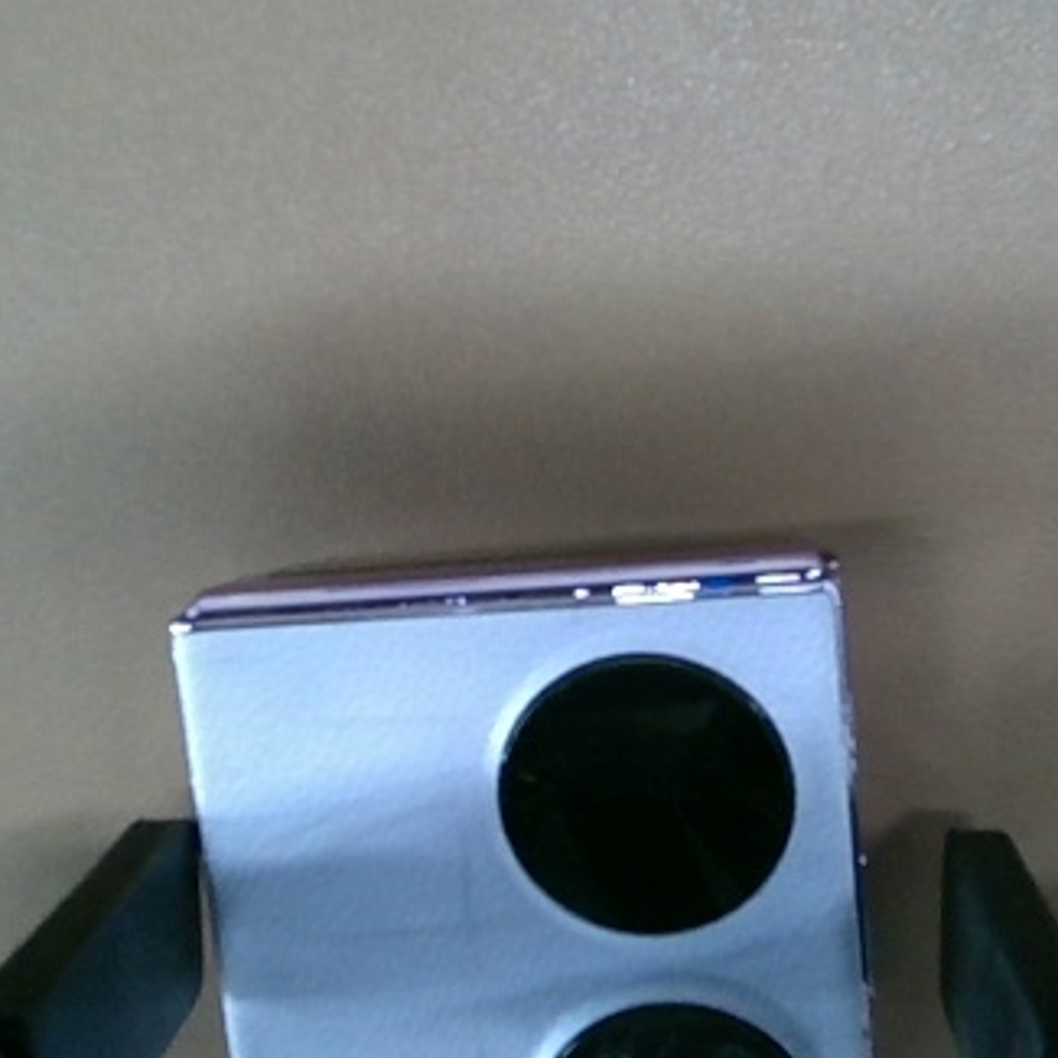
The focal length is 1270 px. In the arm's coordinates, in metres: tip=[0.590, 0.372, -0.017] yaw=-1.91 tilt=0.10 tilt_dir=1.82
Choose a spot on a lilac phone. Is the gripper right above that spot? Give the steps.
Lilac phone: pixel (532, 887)
Going straight down, the gripper lands at: (575, 855)
Offset right in the picture ~ -0.001 m
Offset up in the picture ~ 0.011 m (as if seen from straight overhead; perspective puts the point's pixel below the landing spot)
Picture right, in the arm's axes = (cos(yaw), sin(yaw)) = (cos(-1.91), sin(-1.91)) = (-0.333, -0.943)
Picture up, in the arm's axes = (-sin(yaw), cos(yaw)) = (0.943, -0.333)
Move = offset right * picture right + offset up * picture up = -0.001 * (-0.333, -0.943) + 0.011 * (0.943, -0.333) = (0.011, -0.003) m
Goal = tip + move = (0.590, 0.372) + (0.011, -0.003) = (0.601, 0.369) m
Length of the move = sqrt(0.011**2 + (-0.003)**2) = 0.011 m
Lined up (within 0.02 m)? 0.011 < 0.02, so yes
